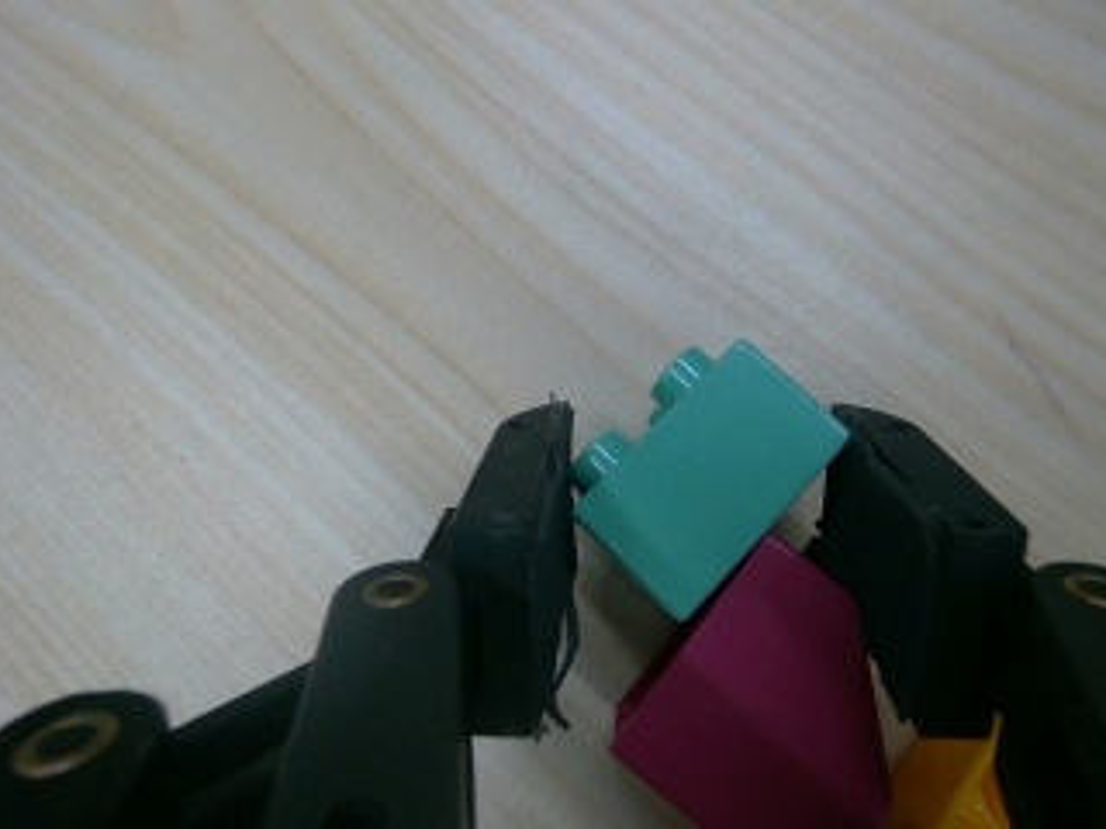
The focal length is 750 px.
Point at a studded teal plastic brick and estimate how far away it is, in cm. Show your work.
Pixel: (706, 474)
Endpoints: (615, 556), (788, 378)
Size in pixels = sqrt((788 - 615)^2 + (556 - 378)^2) = 248 px
Physical size: about 2.9 cm
Depth = focal length * physical size / size in pixels = 750 * 2.9 / 248 = 8.8 cm
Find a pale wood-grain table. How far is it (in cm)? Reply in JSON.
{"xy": [250, 226], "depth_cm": 13.5}
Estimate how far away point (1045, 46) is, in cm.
14.5
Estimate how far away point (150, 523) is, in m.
0.12
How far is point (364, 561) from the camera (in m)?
0.12
